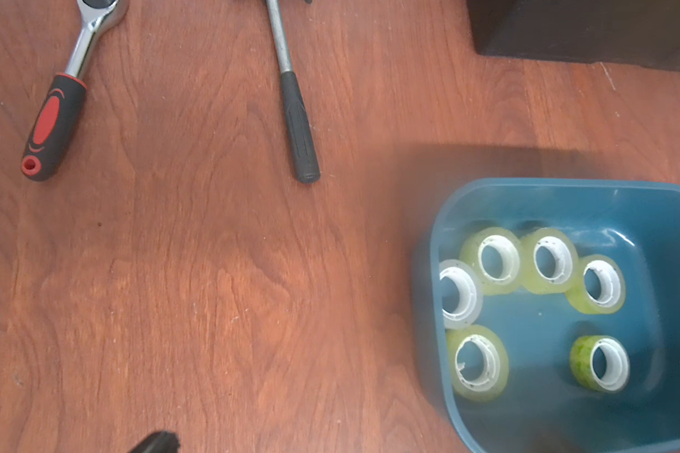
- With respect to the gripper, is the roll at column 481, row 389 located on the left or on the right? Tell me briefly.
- Right, I think.
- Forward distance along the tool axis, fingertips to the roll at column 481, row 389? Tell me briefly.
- 13 cm in the pointing direction.
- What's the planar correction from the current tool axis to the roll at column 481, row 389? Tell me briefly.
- Shift 9 cm to the right and 13 cm down.
